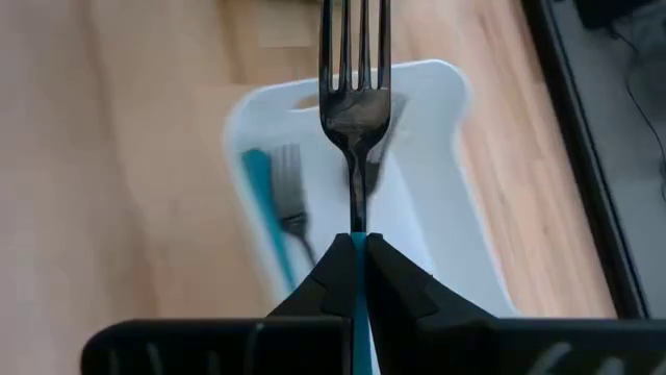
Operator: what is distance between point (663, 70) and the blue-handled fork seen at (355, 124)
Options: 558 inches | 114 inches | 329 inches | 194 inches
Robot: 114 inches
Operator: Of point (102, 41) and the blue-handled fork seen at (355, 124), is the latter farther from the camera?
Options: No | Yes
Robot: No
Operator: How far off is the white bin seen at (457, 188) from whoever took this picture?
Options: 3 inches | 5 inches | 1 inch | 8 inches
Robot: 8 inches
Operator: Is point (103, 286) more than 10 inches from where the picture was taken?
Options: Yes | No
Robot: No
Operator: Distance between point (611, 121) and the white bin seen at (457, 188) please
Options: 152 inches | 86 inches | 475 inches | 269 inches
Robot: 86 inches
